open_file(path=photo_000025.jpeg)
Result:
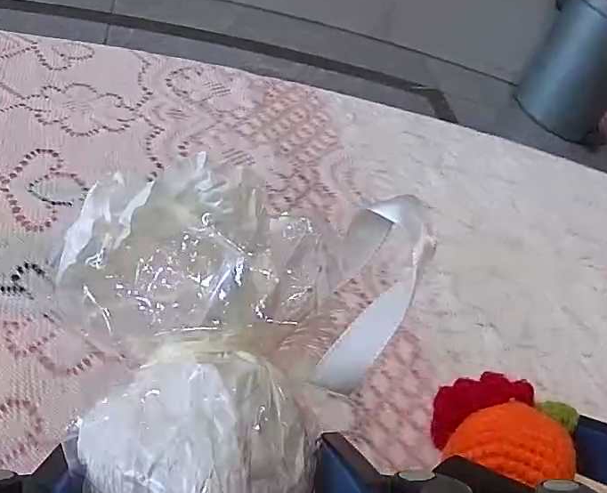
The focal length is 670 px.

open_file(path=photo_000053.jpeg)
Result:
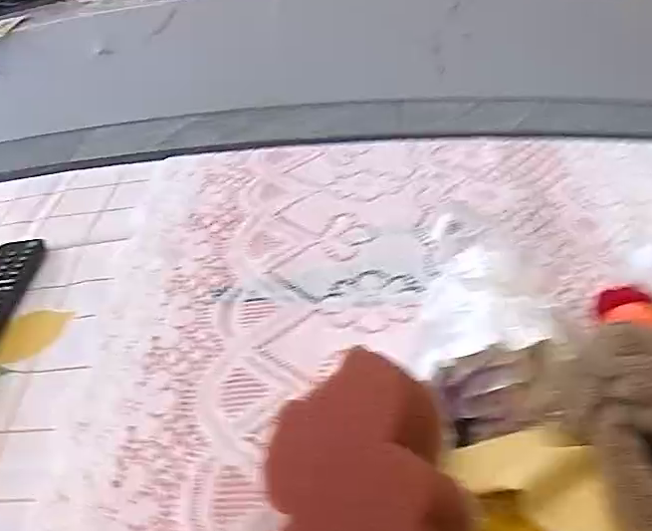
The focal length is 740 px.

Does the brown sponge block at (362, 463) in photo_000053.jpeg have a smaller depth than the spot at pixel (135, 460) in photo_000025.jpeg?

no

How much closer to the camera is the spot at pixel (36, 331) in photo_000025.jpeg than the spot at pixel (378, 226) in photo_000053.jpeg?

27.1 centimetres

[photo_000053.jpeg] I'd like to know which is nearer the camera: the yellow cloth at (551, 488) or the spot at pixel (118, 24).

the yellow cloth at (551, 488)

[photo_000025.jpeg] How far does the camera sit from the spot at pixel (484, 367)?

~31.9 centimetres

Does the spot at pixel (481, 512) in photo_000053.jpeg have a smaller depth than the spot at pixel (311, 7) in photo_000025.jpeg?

yes

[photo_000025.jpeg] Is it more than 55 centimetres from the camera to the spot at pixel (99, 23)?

yes

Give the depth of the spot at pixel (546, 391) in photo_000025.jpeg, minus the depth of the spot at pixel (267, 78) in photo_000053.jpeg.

-144.9 centimetres

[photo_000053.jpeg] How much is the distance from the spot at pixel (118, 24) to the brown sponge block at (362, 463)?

~168.1 centimetres

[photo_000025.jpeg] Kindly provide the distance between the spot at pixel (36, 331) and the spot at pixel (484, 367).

~21.0 centimetres

